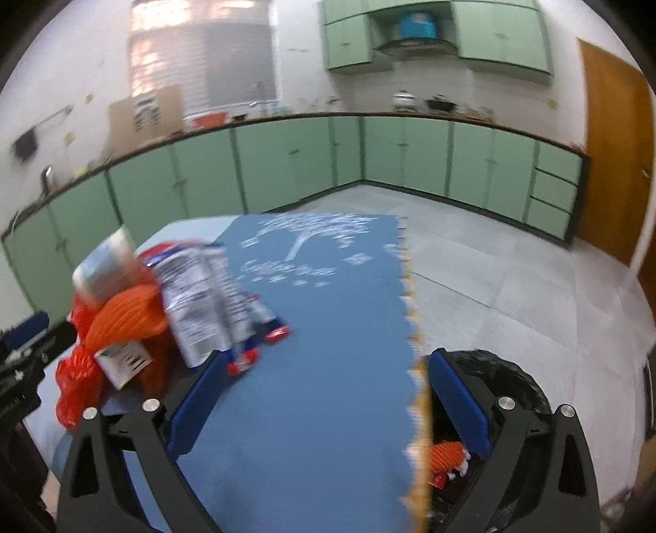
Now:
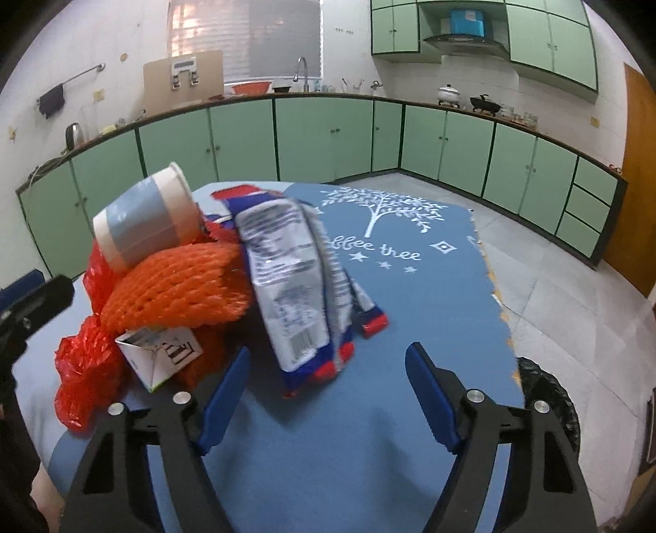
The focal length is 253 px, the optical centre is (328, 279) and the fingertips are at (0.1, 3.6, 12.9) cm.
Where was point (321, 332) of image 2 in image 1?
[221, 341]
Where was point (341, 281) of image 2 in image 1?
[235, 302]
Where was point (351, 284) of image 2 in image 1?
[246, 304]
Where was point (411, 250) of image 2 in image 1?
[328, 265]
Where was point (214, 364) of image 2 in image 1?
[159, 367]
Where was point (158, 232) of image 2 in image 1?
[114, 281]
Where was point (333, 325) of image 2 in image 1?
[234, 335]
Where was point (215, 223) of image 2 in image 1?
[150, 271]
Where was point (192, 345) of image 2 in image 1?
[144, 355]
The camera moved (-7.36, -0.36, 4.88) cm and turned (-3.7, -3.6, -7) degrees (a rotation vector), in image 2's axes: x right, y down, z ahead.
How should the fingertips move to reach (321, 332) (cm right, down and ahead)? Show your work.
In image 1: (221, 341)
Lens distortion: too large to triangulate
Depth by eye ≈ 14.3 cm
Right of the camera = (x - centre x) × depth / focal length = (321 - 328) × 14.3 / 253 = -0.4 cm
Down from the camera = (y - centre y) × depth / focal length = (332 - 279) × 14.3 / 253 = 3.0 cm
Offset = (right, down, depth) - fingertips = (-0.4, 3.0, 14.3) - (0.1, 3.6, 12.9) = (-0.5, -0.6, 1.4) cm
Between the fingers? maybe
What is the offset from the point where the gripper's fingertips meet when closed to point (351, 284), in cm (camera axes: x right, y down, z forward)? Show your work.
In image 1: (246, 304)
Lens distortion: small
With the camera's turn undone = (246, 304) rotated by (3.7, 3.6, 7) degrees = (262, 278)
Shift in x = 262 - 351 = -89 px
Pixels from centre = 262 - 328 = -66 px
Depth = (focal length × move right - pixels from centre × move ahead) / shift = (253 × (-7.36) - (-66) × 4.88) / (-89) = (-1862.08 - (-322.08)) / (-89) = -1540 / (-89) = 17.3 cm
Right of the camera = (x - centre x) × depth / focal length = (351 - 328) × 17.3 / 253 = 1.6 cm
Down from the camera = (y - centre y) × depth / focal length = (284 - 279) × 17.3 / 253 = 0.3 cm
Offset = (right, down, depth) - fingertips = (1.6, 0.3, 17.3) - (0.1, 3.6, 12.9) = (1.5, -3.3, 4.4) cm
Between the fingers? no
